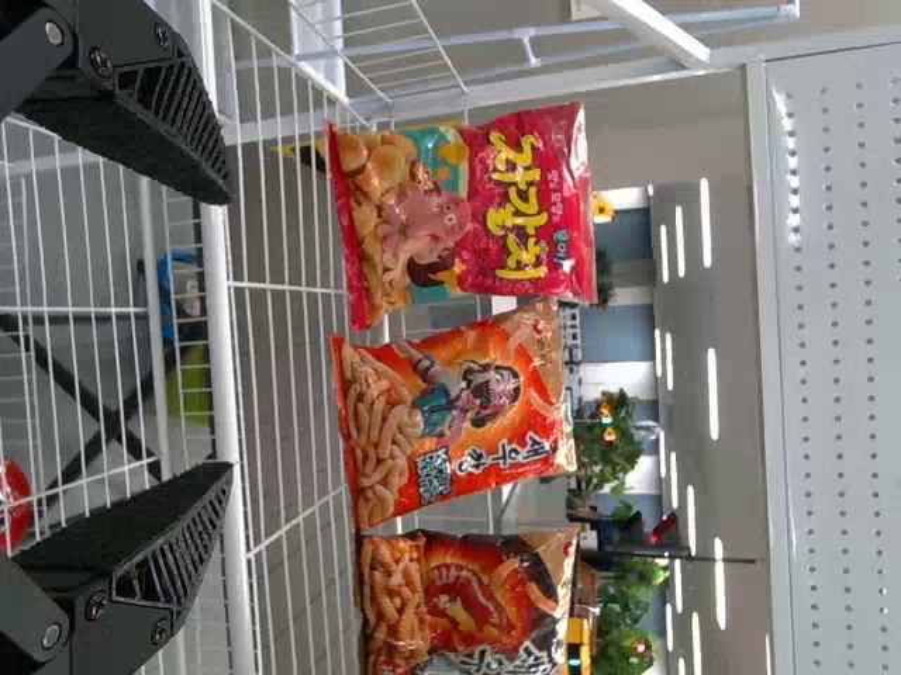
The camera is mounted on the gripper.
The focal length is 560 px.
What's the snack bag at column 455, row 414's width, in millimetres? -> About 196 millimetres, judging by the image.
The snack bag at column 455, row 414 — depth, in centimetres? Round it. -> Roughly 45 centimetres from the viewpoint.
